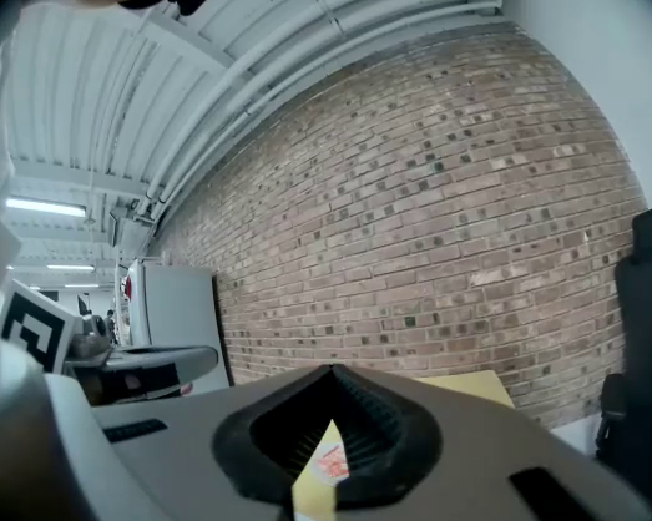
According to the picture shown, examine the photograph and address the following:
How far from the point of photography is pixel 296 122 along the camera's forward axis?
110.7cm

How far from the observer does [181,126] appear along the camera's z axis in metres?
1.122

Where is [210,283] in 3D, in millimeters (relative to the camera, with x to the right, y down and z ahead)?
(-914, 173, 1338)

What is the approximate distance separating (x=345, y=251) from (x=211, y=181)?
1643 mm

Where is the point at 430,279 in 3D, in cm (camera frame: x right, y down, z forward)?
(40.7, 7.2, 66.6)

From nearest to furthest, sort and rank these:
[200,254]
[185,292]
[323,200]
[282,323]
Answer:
[323,200]
[282,323]
[185,292]
[200,254]

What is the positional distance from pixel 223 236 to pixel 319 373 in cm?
157.2

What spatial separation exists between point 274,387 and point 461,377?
0.798 meters

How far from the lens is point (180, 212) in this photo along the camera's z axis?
82.32 inches

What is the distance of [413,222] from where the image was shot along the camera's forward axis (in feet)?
2.352

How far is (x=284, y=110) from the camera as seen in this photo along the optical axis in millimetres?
1187

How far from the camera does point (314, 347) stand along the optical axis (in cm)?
90.3

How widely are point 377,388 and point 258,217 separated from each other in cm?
126.1

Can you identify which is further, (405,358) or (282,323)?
(282,323)

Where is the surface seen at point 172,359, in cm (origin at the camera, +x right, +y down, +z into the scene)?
(-13.4, 8.4, 12.4)

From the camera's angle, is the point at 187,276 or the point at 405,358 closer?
the point at 405,358

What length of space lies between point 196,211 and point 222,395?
2.253 m

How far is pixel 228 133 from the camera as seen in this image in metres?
1.284

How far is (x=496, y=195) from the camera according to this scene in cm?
55.1

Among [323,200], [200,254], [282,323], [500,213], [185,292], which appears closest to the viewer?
[500,213]

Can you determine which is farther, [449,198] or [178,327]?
[178,327]

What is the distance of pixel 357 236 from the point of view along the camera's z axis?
2.741 ft

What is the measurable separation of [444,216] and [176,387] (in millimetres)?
853
